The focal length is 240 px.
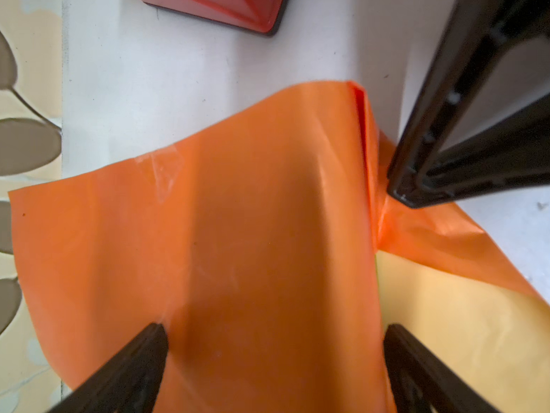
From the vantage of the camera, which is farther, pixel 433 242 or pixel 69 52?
pixel 69 52

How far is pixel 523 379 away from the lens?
0.099 metres

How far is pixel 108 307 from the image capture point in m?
0.125

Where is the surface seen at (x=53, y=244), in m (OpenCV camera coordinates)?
(-0.138, 0.022, 0.148)

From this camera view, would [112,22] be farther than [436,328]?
Yes

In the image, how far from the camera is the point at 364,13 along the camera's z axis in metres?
0.126

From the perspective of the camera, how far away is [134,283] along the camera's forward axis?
0.377 ft

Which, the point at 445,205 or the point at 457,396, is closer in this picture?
the point at 457,396

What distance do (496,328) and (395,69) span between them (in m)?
0.123

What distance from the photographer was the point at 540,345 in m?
0.096

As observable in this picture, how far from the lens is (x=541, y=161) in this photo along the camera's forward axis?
6.2 centimetres

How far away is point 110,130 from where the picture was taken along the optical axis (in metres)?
0.275

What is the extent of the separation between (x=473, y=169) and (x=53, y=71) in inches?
19.72

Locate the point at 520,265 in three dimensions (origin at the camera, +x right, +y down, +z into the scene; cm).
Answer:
(10.4, 2.3, 9.8)

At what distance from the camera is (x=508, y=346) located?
3.98 inches

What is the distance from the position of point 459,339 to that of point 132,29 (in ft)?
1.149

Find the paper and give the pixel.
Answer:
(269, 213)

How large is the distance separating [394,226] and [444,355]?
61mm
